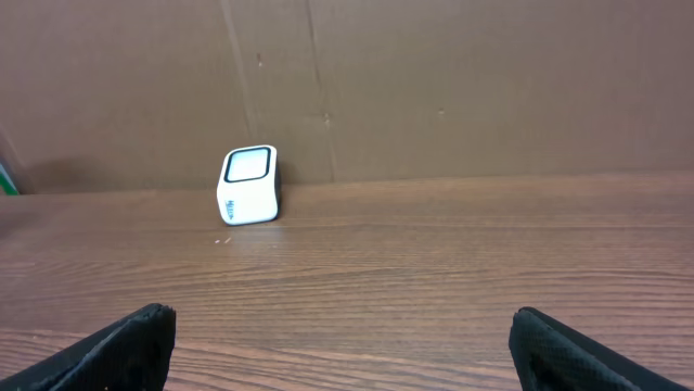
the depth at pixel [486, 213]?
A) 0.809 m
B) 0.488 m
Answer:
B) 0.488 m
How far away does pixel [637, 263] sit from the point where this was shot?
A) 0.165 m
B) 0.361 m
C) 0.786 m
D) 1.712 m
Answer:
B) 0.361 m
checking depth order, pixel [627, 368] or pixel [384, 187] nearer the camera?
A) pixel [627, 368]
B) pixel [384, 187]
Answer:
A) pixel [627, 368]
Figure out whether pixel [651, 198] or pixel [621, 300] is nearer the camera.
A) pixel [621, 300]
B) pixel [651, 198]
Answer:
A) pixel [621, 300]
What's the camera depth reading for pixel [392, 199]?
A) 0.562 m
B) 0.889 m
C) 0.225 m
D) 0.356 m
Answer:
A) 0.562 m
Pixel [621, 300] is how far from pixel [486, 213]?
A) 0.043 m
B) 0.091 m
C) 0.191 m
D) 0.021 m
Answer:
C) 0.191 m
